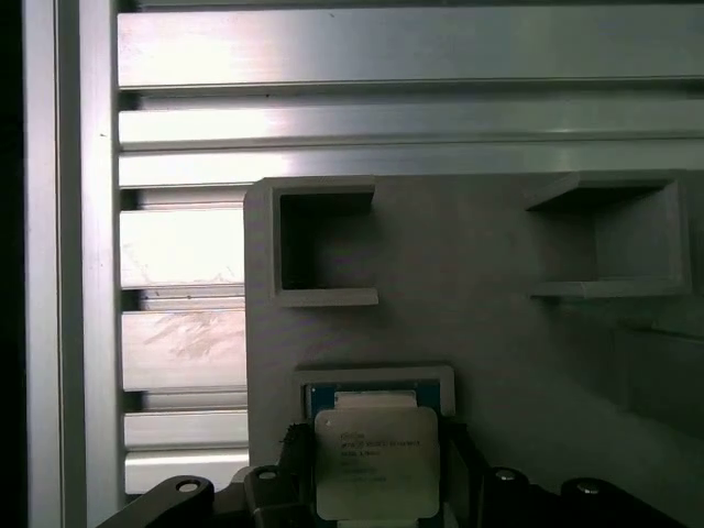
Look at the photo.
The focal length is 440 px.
> Out of the cpu at (378,462) and the spot at pixel (25,87), which is closer in? Answer in JSON.
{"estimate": "cpu at (378,462)"}
> Tell me which of the spot at pixel (675,178) and the spot at pixel (200,31) sits nearer to the lens. Answer in JSON.
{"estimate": "spot at pixel (675,178)"}
> distance camera the spot at pixel (374,331)
In mm, please. Answer in JSON.
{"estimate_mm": 166}
